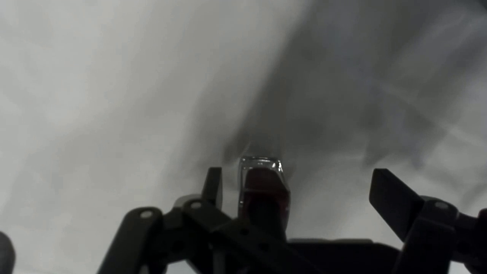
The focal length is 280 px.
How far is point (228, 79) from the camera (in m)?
0.166
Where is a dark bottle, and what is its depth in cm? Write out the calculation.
Position in the image: (266, 182)
Endpoints: (238, 197), (289, 197)
Apparent span = 289 - 238 = 51 px
Real span ~ 2.6 cm
Distance = focal length * real span / apparent span = 280 * 2.6 / 51 = 14.3 cm
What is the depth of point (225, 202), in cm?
19.3
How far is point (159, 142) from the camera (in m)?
0.178
